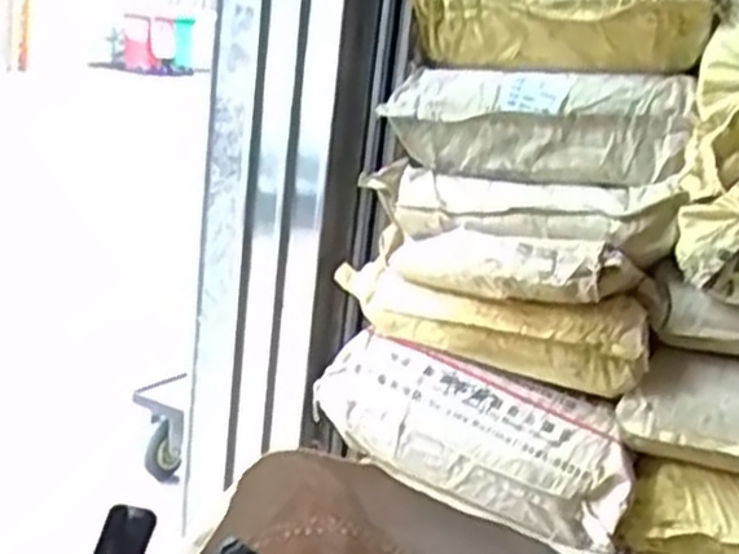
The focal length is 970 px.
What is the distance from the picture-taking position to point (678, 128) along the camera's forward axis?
1152mm

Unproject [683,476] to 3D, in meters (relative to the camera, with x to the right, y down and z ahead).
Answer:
(0.402, 0.255, 1.215)

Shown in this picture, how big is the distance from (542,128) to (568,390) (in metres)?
0.340

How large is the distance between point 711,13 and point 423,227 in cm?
44.4

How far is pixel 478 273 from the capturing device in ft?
4.151

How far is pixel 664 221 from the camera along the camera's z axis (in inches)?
45.34

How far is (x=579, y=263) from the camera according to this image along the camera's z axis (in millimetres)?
1174

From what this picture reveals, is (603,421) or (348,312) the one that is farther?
(348,312)

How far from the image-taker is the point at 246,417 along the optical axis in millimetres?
1499

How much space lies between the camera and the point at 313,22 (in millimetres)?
1312

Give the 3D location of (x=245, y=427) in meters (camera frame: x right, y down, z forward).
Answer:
(-0.191, 0.233, 1.501)

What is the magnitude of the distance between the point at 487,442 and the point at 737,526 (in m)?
0.334

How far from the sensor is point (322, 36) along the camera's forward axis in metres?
1.319

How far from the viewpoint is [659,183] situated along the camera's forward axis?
46.55 inches

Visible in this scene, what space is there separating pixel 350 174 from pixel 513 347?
0.335 m

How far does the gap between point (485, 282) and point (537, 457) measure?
24.1 centimetres

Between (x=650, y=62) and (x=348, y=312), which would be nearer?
(x=650, y=62)

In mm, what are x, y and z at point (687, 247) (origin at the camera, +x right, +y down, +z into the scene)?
(390, -36, 1182)

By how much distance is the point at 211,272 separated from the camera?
5.049 feet

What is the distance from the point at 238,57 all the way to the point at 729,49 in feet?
2.205

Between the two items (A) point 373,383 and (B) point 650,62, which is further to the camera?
(A) point 373,383
